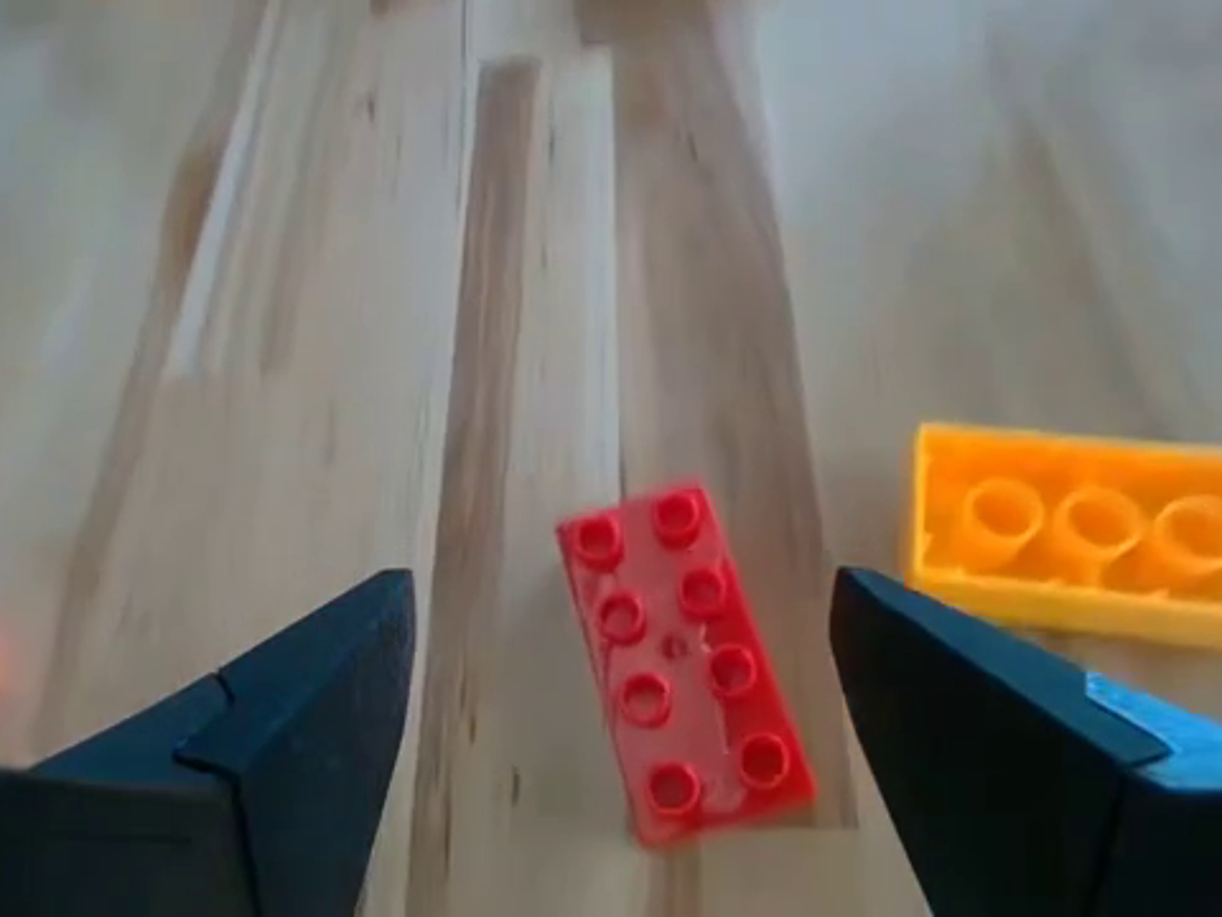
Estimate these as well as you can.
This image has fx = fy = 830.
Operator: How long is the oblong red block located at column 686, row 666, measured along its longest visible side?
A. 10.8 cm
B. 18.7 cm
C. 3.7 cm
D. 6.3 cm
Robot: D
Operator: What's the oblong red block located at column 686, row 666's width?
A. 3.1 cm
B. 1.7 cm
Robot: A
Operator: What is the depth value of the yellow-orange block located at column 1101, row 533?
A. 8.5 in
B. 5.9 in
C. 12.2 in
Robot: B
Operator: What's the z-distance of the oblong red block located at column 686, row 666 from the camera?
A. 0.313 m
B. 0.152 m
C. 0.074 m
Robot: B
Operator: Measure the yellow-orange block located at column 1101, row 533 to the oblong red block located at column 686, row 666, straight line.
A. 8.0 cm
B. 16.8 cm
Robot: A
